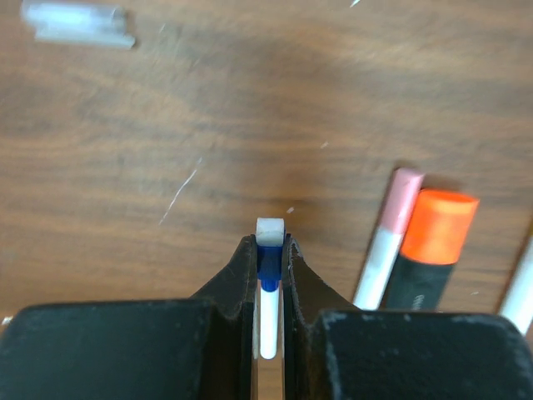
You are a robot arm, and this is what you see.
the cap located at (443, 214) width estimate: 0.027m
